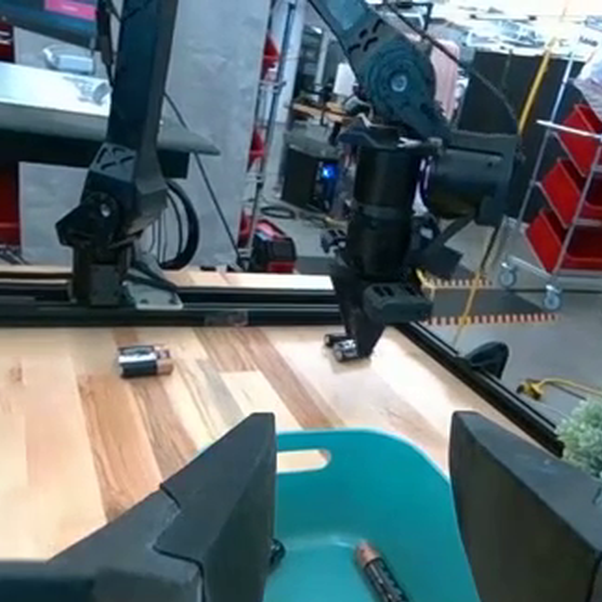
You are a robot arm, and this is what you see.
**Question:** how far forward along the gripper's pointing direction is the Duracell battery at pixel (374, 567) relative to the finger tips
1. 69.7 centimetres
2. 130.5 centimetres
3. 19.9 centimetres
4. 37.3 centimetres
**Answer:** 3

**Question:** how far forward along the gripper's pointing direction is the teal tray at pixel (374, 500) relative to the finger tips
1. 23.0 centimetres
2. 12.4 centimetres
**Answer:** 1

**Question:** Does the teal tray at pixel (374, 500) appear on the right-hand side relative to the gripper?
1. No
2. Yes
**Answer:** 2

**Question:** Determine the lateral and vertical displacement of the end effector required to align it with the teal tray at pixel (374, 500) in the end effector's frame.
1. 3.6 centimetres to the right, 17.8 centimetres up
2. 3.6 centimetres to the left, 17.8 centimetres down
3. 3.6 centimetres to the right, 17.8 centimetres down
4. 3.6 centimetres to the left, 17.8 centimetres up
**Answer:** 3

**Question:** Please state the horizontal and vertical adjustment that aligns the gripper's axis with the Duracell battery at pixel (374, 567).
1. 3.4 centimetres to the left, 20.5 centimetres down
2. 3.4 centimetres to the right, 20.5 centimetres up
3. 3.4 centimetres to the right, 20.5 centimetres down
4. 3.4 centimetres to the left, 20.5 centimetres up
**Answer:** 3

